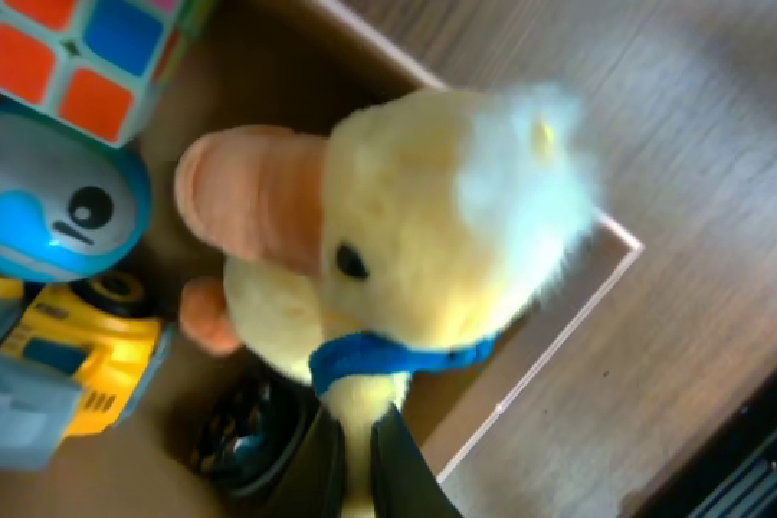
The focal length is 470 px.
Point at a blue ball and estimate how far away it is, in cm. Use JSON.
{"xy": [39, 194], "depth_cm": 12.5}
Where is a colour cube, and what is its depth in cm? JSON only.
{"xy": [81, 56], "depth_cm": 11.6}
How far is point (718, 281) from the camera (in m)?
0.26
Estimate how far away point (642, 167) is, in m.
0.22
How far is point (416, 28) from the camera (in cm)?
18.1
